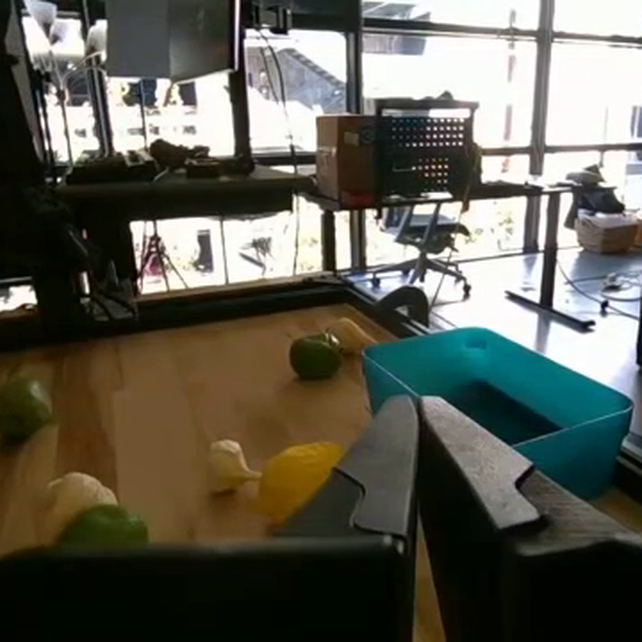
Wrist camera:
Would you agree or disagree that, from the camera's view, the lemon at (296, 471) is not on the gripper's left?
Disagree.

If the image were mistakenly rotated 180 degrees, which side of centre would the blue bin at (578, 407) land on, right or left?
Left.

